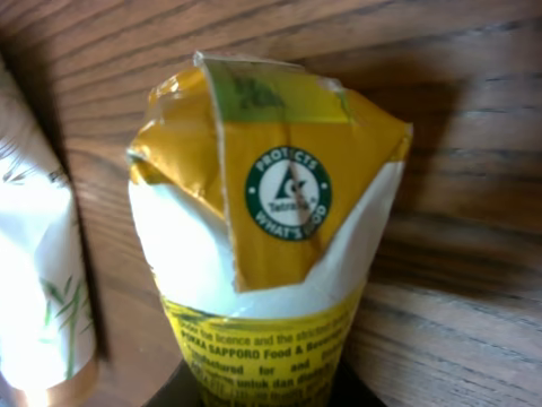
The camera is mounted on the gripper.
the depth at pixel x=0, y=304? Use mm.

177 millimeters.

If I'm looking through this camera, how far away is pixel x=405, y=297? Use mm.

99 millimeters.

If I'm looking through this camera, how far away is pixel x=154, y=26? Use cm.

11.4 centimeters.

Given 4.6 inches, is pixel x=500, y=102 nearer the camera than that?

Yes.

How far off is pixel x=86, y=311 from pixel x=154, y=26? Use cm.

15.8 centimeters.

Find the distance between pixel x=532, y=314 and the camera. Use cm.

8.3 centimeters.

